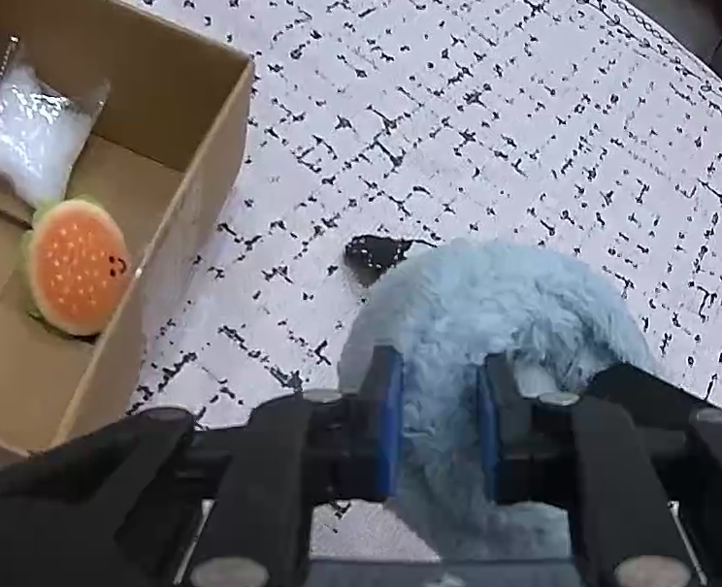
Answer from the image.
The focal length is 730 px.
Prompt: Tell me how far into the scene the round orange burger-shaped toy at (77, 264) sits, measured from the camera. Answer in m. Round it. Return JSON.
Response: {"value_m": 0.30}

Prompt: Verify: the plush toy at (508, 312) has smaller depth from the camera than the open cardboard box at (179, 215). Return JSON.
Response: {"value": true}

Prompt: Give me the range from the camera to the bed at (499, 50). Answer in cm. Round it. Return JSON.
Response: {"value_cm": 52}

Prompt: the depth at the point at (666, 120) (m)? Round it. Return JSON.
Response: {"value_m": 0.54}

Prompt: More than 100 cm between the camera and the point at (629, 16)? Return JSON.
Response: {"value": false}

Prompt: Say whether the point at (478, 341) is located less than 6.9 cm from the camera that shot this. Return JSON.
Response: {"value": false}

